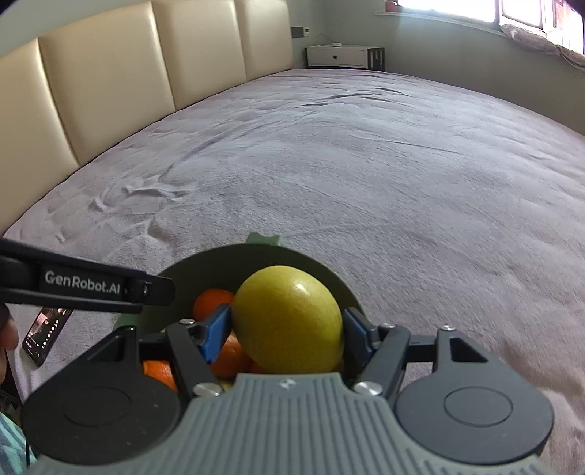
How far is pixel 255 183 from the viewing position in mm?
443

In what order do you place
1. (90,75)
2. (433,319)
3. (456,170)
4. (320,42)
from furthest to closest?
(320,42), (90,75), (456,170), (433,319)

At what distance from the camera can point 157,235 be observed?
1.227ft

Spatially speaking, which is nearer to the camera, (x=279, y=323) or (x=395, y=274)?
(x=279, y=323)

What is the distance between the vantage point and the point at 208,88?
1.05m

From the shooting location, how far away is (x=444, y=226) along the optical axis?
31.9 cm

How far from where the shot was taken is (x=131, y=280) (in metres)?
0.11

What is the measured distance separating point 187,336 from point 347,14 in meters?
2.38

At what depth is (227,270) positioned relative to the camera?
0.23 m

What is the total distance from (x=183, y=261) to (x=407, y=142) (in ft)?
1.66

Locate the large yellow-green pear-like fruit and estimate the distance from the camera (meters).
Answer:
(289, 321), 0.114 meters

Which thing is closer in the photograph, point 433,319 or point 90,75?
point 433,319

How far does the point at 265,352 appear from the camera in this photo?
116 mm

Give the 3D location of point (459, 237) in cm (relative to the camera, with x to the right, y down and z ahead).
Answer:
(21.7, -1.1, 30.1)

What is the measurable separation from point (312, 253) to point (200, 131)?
587 millimetres

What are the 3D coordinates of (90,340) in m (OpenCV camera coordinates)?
(-0.235, 0.113, 0.251)

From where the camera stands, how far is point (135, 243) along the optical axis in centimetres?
36.7

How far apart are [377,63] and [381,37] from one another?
270mm
